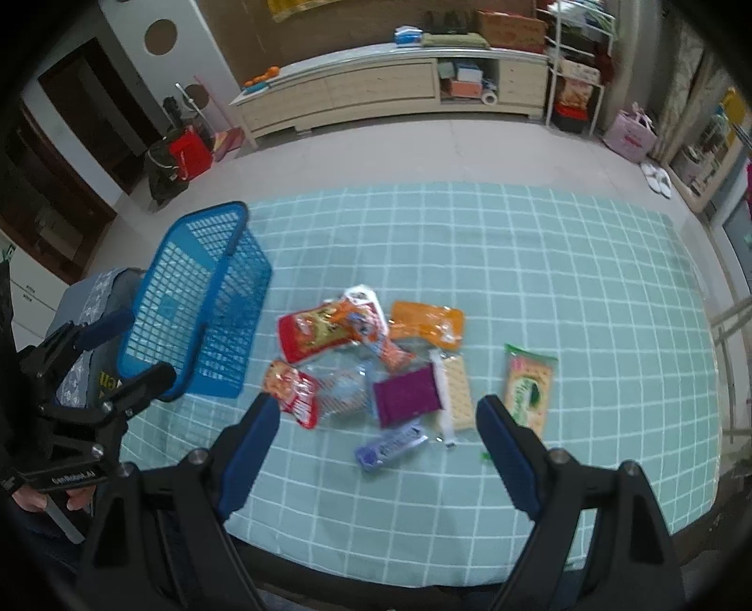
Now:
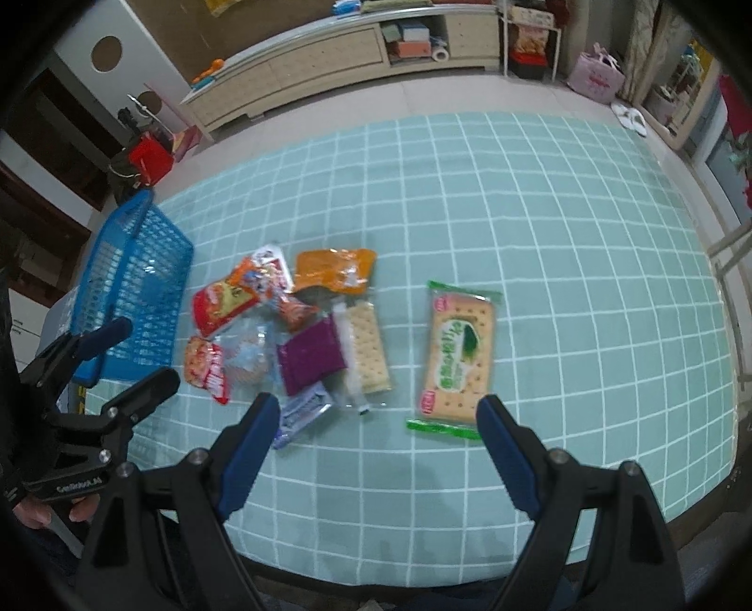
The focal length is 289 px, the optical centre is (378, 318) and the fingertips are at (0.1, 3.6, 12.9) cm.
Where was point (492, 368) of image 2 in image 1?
[546, 416]
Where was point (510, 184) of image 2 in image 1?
[568, 265]
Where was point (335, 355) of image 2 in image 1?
[432, 397]
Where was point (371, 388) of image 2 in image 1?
[459, 426]
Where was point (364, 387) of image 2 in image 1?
[454, 425]
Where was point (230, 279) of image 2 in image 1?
[329, 315]
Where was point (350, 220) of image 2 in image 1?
[441, 278]
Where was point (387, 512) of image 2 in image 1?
[458, 524]
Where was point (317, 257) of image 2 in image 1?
[413, 309]
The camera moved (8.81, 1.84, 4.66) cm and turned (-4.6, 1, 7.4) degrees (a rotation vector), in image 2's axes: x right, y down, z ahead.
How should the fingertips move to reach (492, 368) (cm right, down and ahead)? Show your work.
In image 1: (546, 416)
Lens distortion: too large to triangulate
Depth by eye ≈ 20.7 cm
Right of the camera ≈ 8.7 cm
Down from the camera ≈ 3.8 cm
Offset = (right, down, depth) − fingertips = (8.7, 3.8, 20.7) − (0.1, 3.6, 12.9) = (8.6, 0.2, 7.8) cm
If I closed now, would that point be between the fingertips? no
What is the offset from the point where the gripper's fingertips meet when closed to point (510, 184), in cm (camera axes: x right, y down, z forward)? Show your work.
In image 1: (568, 265)
Lens distortion: too large to triangulate
Depth by eye ≈ 25.6 cm
Right of the camera ≈ 13.8 cm
Down from the camera ≈ -14.1 cm
Offset = (right, down, depth) − fingertips = (13.8, -14.1, 25.6) − (0.1, 3.6, 12.9) = (13.7, -17.7, 12.7) cm
If I closed now, would that point be between the fingertips? no
